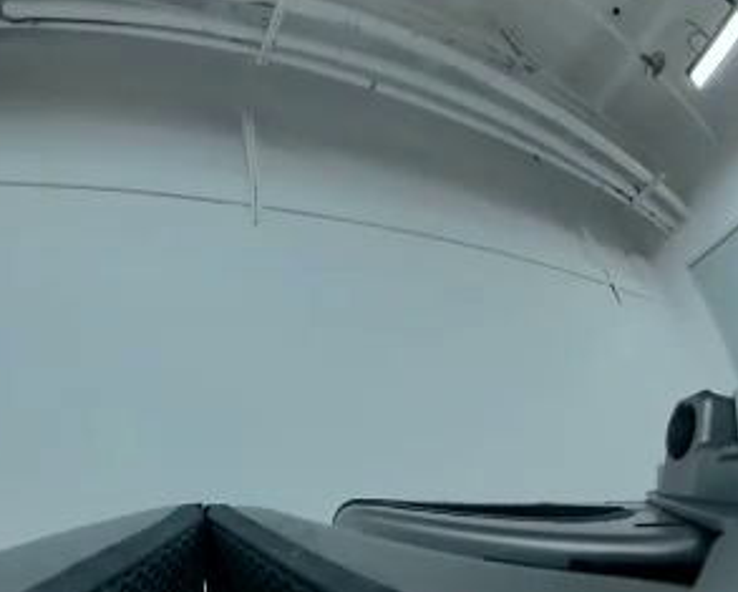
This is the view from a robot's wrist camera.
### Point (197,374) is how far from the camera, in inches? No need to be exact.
35

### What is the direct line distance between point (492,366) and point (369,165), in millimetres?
1017

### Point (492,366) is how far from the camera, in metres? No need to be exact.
1.53

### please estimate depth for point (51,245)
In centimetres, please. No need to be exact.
82

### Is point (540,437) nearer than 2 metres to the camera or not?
yes

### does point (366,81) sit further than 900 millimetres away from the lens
yes

